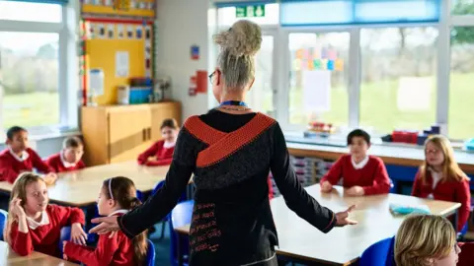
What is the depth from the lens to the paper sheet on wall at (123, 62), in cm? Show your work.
Edges: (122, 51), (122, 77)
Actual span parallel to the image plane: about 28.7 cm
Span in pixels = 77 - 51 = 26 px
Focal length: about 730 px
Distance = focal length * actual span / span in pixels = 730 * 28.7 / 26 = 805.8 cm
